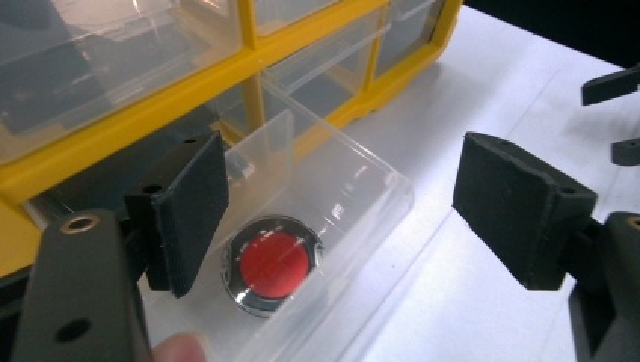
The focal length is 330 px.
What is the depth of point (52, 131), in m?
0.12
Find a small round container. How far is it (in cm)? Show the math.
Location: (272, 255)
Edges: (232, 296), (301, 223)
Apparent size = sqrt((301 - 232)^2 + (296 - 223)^2) = 100 px
True size ≈ 5.9 cm
Distance = focal length * true size / apparent size = 330 * 5.9 / 100 = 19.5 cm
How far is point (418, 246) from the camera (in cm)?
24.3
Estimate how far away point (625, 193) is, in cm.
28.6
